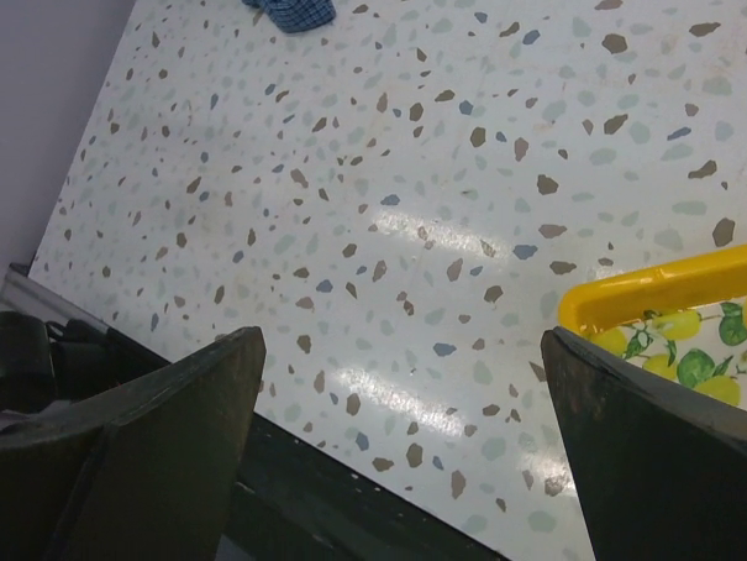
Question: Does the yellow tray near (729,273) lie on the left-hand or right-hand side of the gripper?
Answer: Right, as far as I can tell.

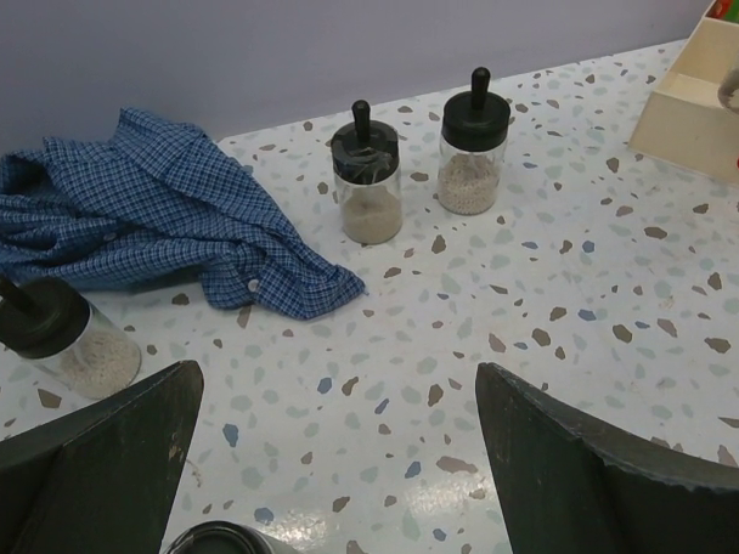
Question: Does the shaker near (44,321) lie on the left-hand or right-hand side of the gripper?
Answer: Left, as far as I can tell.

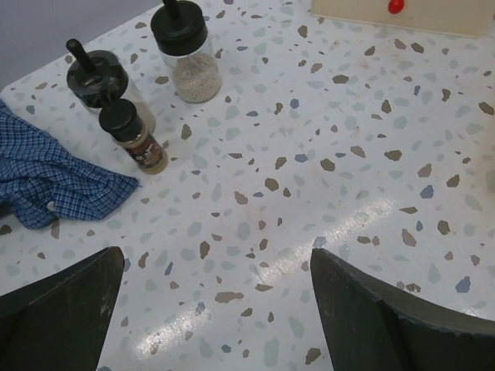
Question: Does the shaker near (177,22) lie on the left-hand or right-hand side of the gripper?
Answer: Left, as far as I can tell.

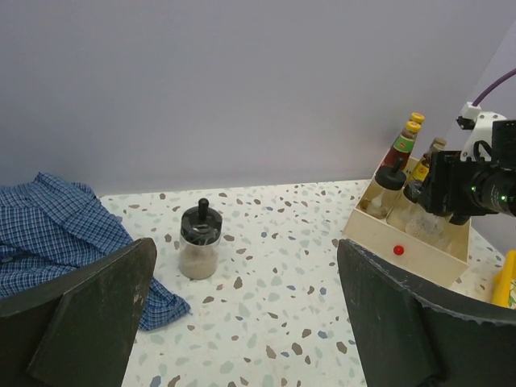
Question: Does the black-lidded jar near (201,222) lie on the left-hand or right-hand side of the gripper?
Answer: Left, as far as I can tell.

